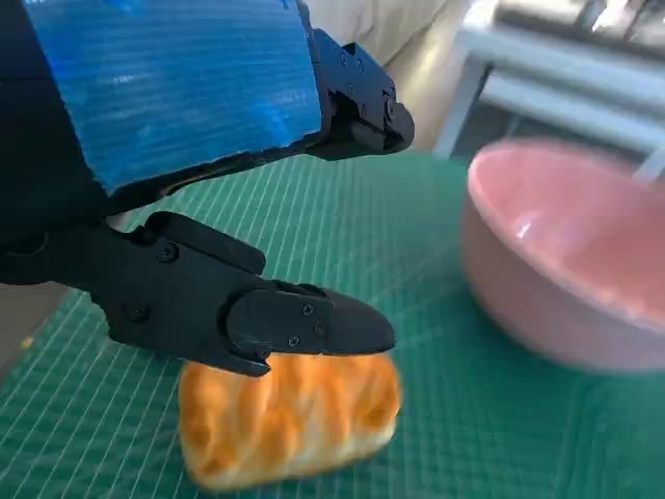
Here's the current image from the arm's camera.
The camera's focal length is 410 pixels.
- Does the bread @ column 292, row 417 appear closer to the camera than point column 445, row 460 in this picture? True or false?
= true
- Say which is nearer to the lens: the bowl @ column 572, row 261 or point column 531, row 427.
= point column 531, row 427
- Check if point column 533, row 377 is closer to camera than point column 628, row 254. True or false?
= true
